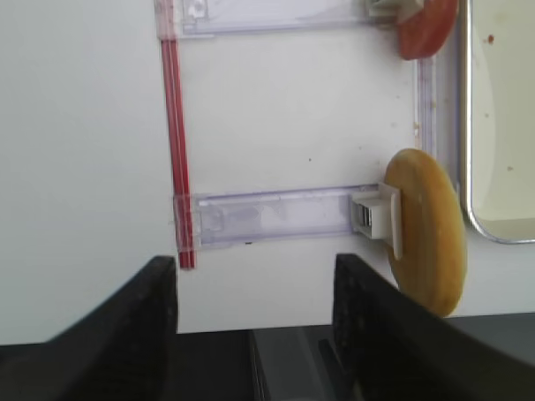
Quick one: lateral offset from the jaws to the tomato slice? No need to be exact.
Right: 9 centimetres.
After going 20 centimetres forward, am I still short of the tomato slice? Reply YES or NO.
NO.
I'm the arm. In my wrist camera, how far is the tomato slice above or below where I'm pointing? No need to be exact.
Up: 6 centimetres.
